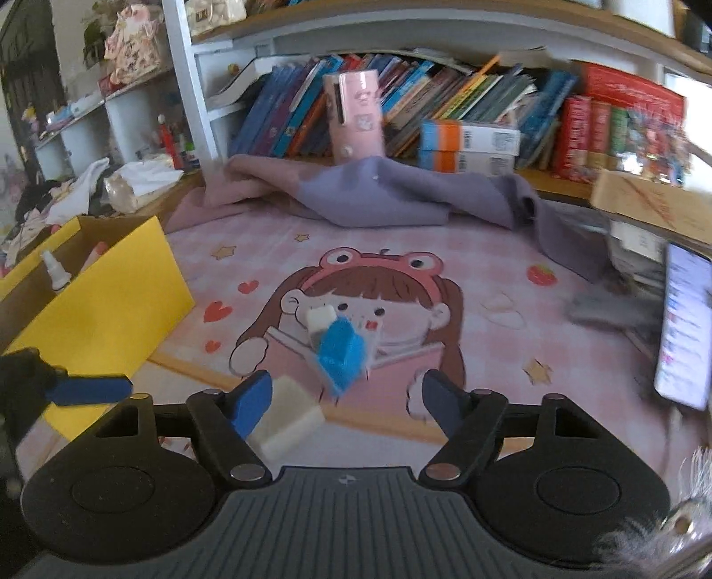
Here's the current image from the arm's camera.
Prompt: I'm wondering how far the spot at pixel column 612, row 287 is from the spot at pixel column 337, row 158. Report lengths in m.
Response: 0.435 m

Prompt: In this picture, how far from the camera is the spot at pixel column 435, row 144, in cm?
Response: 43.2 cm

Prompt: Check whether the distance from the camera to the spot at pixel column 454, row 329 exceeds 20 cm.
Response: yes

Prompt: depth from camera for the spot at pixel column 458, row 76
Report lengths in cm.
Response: 41.2 cm

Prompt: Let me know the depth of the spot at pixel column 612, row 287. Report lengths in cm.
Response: 29.3 cm

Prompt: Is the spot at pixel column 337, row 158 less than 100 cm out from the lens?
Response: yes

